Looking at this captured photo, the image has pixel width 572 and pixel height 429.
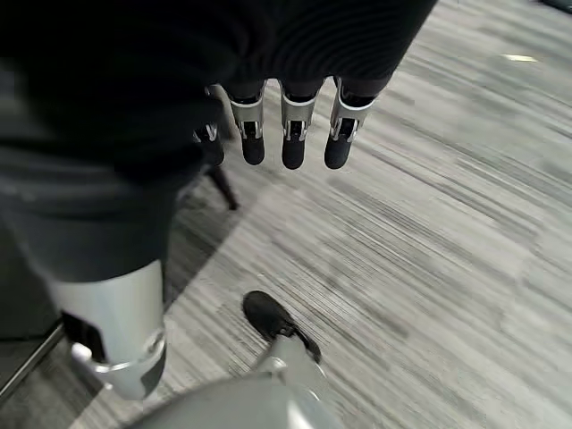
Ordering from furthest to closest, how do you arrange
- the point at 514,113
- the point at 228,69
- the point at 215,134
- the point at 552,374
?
the point at 514,113 > the point at 552,374 > the point at 215,134 > the point at 228,69

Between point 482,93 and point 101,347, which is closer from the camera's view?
point 101,347

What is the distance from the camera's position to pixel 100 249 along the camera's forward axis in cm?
6.1

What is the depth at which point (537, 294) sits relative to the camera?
52.2 cm

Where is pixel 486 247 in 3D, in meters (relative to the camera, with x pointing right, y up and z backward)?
(0.427, -0.038, -0.563)

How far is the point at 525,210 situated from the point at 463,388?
0.38 metres

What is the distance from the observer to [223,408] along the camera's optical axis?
15.7 centimetres

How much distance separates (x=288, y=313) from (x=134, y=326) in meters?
0.50

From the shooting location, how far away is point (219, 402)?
0.16 meters

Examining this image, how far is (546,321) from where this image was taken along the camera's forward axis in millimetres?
506

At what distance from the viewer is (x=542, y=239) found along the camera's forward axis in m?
0.56

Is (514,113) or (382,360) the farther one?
(514,113)

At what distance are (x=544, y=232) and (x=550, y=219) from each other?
0.03 meters

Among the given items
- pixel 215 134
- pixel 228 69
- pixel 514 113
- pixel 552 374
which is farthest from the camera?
pixel 514 113

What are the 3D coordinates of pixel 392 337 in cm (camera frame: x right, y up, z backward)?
(22.2, -20.3, -52.3)

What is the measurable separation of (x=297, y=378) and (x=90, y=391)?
445mm

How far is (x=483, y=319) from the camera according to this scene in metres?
0.52

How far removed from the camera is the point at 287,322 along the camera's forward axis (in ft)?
1.76

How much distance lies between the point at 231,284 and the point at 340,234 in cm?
25.5

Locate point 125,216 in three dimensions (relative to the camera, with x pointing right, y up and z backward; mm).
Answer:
(-31, 2, -60)

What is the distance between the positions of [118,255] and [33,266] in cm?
1.8

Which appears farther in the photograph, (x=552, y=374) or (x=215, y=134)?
(x=552, y=374)

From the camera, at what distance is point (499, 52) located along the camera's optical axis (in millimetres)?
736
